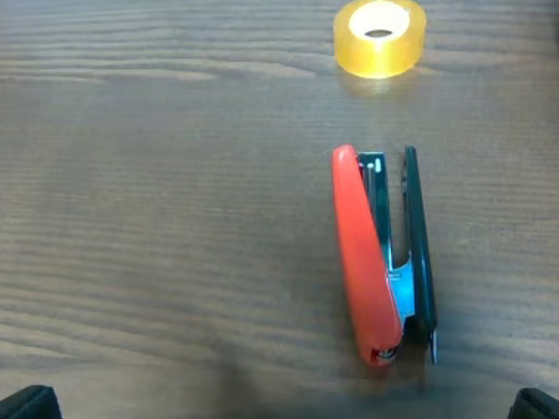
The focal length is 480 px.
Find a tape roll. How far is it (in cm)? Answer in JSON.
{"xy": [382, 21], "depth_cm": 27.6}
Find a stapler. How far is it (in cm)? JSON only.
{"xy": [391, 304], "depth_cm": 17.7}
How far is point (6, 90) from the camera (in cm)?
31.8
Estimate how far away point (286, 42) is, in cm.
30.7
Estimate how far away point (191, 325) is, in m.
0.209
